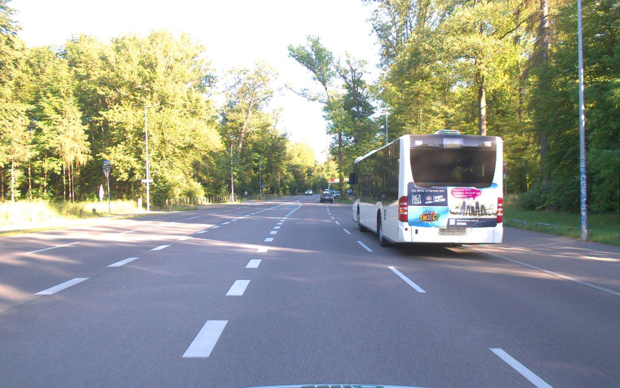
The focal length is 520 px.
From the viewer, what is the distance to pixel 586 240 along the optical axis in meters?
17.6

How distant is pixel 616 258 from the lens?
12.6 meters

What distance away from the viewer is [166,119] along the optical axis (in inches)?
1851

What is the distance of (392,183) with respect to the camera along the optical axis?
14.0m

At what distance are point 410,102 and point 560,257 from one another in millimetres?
42560

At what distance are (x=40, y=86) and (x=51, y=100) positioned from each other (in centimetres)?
835

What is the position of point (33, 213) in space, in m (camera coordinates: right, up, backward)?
(-14.95, -1.15, -27.64)

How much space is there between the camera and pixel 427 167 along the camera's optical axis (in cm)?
1168

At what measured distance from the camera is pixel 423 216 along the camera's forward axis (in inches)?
458

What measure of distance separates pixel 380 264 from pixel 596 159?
13795 millimetres

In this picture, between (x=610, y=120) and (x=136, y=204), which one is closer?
(x=610, y=120)

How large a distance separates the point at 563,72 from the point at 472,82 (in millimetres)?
29114

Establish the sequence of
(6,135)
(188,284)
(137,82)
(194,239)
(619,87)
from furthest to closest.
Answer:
1. (137,82)
2. (6,135)
3. (619,87)
4. (194,239)
5. (188,284)

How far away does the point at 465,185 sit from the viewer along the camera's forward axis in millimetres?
11612

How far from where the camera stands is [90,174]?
2653 inches

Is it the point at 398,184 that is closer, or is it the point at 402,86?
the point at 398,184

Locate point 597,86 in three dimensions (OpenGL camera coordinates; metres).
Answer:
(14.61, 5.17, -27.01)

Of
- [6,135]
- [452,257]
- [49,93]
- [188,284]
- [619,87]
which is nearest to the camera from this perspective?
[188,284]

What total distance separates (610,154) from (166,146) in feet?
122

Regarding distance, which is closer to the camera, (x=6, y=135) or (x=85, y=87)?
(x=6, y=135)

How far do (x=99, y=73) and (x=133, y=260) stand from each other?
4076 centimetres

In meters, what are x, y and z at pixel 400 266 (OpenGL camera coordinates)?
(1.79, -1.52, -10.96)

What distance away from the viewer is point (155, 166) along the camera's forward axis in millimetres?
47157
